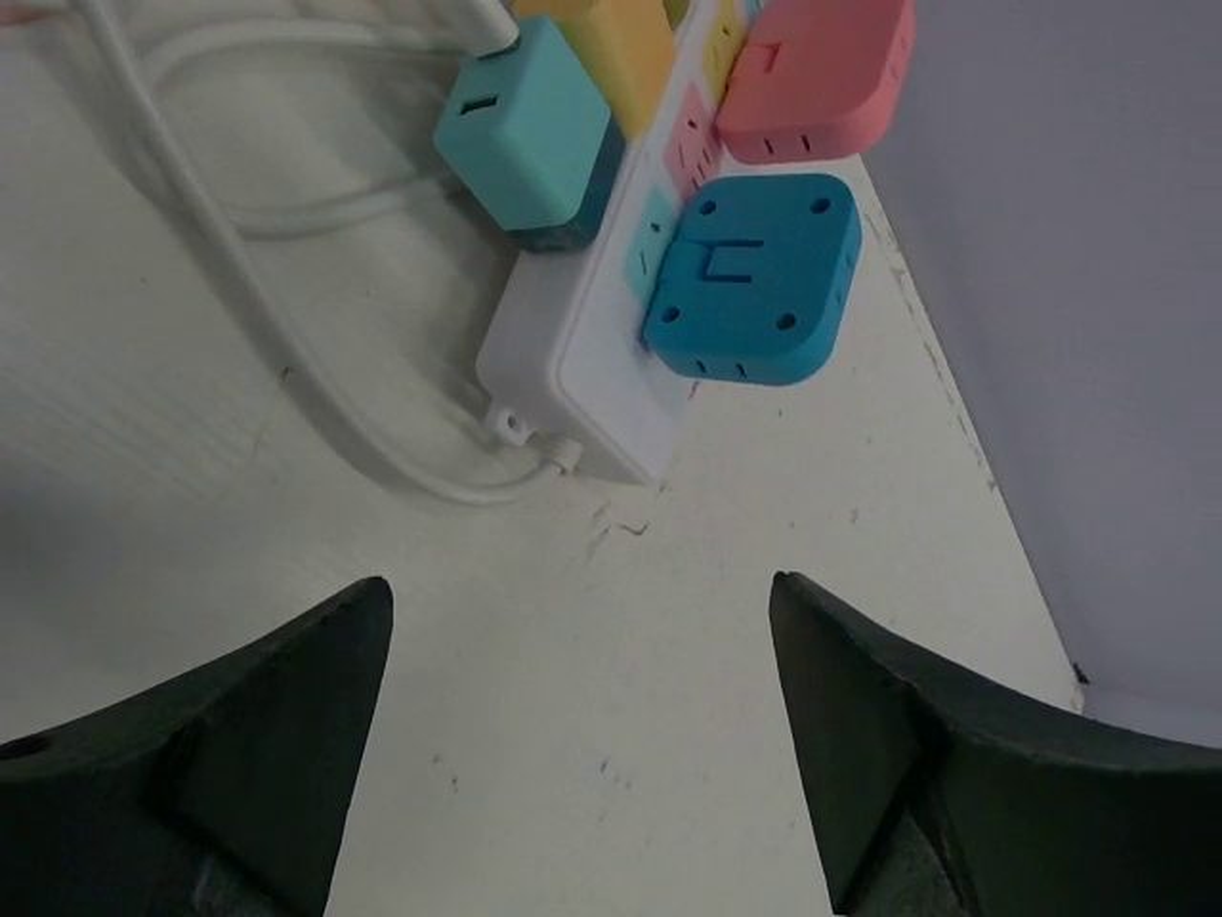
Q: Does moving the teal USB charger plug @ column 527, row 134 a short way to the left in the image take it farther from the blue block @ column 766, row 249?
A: yes
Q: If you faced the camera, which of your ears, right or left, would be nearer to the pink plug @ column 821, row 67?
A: left
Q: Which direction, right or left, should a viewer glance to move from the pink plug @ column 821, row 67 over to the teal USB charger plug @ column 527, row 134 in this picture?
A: left
